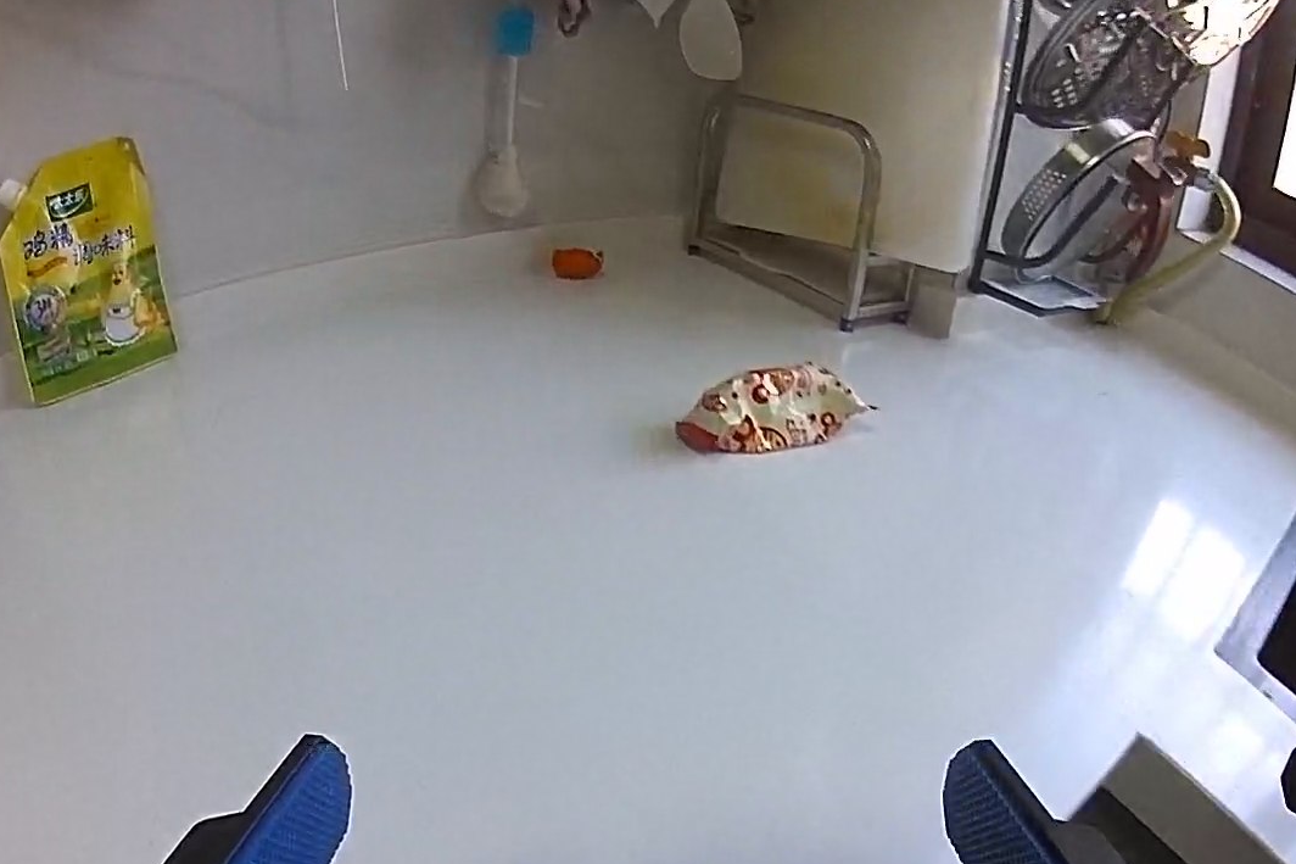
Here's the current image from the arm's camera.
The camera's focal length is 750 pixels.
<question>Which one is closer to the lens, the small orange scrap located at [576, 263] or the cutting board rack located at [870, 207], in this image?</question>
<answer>The cutting board rack.</answer>
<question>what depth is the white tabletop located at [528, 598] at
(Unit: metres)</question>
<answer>Roughly 0.303 metres.</answer>
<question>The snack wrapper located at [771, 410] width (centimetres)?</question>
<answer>Roughly 4.7 centimetres.</answer>
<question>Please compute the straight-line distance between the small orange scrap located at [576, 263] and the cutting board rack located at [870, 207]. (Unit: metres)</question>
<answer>Roughly 0.253 metres.</answer>
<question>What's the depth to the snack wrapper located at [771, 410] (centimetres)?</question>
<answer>Roughly 40.5 centimetres.</answer>
